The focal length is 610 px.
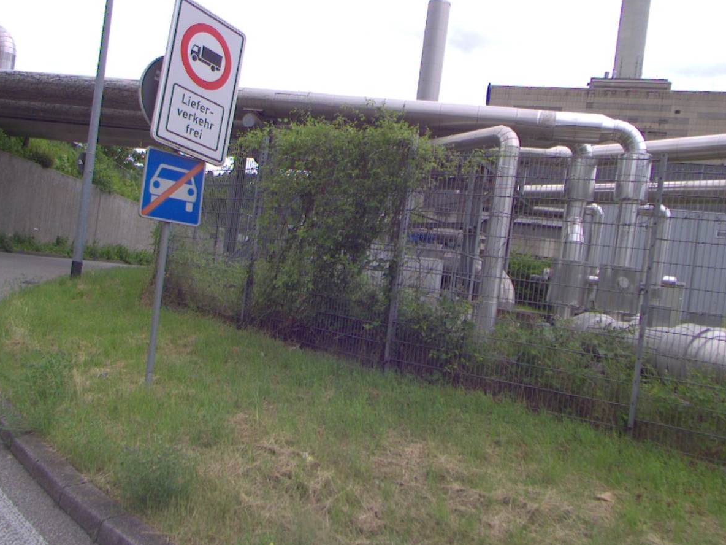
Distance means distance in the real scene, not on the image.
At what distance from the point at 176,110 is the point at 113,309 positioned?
18.2 feet

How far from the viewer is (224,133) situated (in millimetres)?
5803

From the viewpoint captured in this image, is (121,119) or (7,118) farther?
(7,118)

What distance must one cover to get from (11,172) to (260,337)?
76.5 ft

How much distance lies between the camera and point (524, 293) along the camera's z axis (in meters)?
23.3

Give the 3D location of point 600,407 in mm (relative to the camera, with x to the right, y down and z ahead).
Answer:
(2316, 1266, 5909)

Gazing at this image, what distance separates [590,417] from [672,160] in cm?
244

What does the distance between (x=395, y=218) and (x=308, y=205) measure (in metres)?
1.34

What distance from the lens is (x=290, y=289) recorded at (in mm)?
7735

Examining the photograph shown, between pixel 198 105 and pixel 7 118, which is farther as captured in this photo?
pixel 7 118

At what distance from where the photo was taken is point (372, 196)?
275 inches

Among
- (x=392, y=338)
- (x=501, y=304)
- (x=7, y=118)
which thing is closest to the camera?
(x=392, y=338)

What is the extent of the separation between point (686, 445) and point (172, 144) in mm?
5306

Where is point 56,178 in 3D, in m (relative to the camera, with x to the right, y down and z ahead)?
(-14.49, -4.26, 28.47)

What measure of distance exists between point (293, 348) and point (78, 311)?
14.5 feet

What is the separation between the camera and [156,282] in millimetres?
11085

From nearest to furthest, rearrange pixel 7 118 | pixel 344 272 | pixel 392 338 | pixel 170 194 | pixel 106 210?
pixel 170 194
pixel 392 338
pixel 344 272
pixel 7 118
pixel 106 210

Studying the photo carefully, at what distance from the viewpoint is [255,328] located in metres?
8.14

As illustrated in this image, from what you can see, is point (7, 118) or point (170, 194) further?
point (7, 118)

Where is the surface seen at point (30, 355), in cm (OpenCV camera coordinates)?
(-363, 87, 657)

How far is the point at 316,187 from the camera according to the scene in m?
6.98

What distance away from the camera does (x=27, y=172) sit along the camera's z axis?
26.6 meters

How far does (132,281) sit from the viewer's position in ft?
40.7
